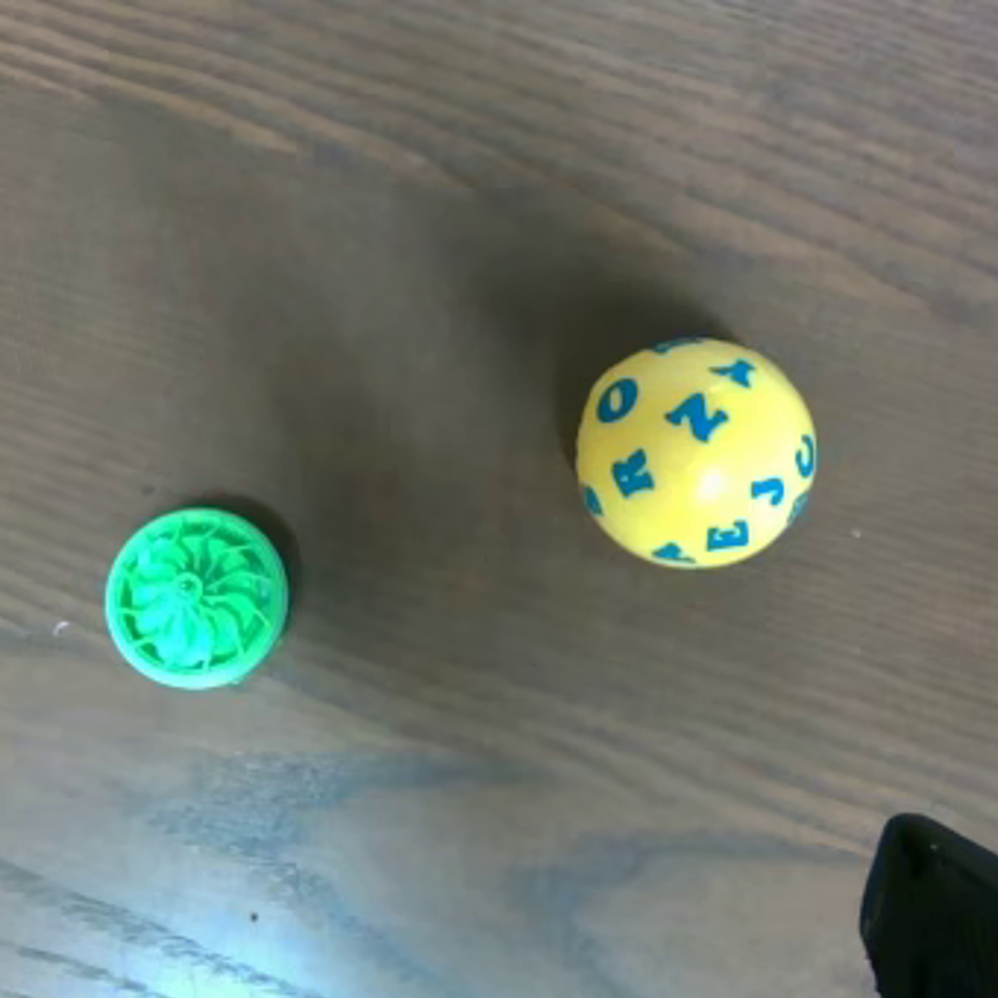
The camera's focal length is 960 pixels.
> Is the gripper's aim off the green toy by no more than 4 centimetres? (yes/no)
No
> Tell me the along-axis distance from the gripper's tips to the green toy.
16.7 centimetres ahead.
